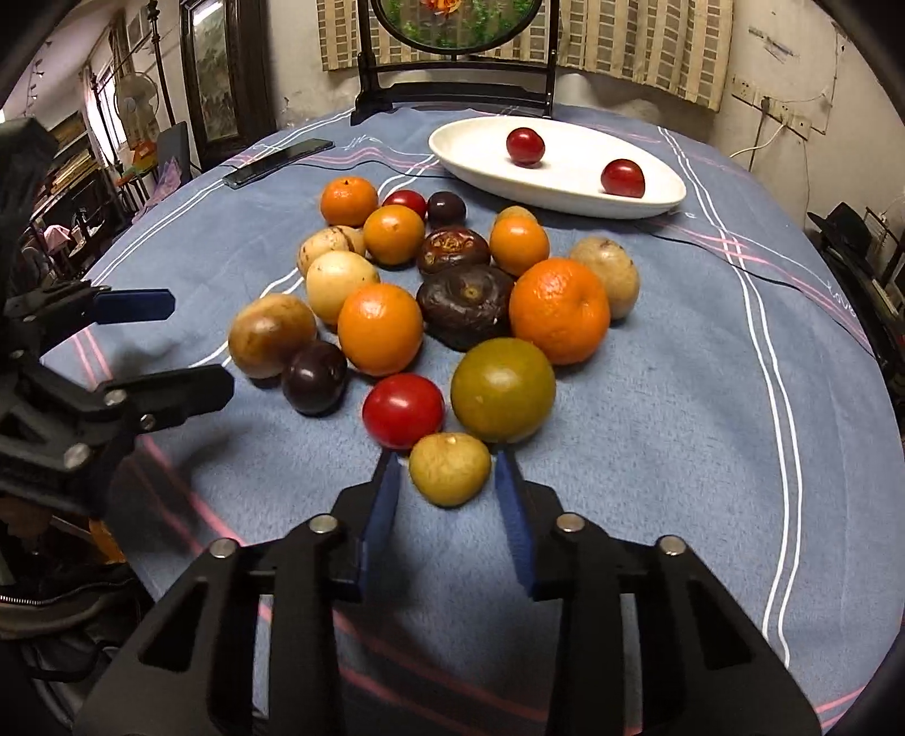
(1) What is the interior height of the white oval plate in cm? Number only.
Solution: 2.9
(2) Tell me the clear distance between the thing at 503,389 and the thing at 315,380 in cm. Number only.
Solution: 4.6
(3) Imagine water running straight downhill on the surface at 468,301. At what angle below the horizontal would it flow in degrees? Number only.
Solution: 8
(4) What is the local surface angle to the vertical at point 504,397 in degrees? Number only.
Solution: 53
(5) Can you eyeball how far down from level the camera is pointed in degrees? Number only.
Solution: 52
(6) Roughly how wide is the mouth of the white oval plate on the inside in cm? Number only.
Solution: 24.3
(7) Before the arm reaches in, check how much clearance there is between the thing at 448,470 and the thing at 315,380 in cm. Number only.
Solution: 4.2
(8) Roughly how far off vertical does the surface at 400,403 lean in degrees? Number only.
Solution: 74
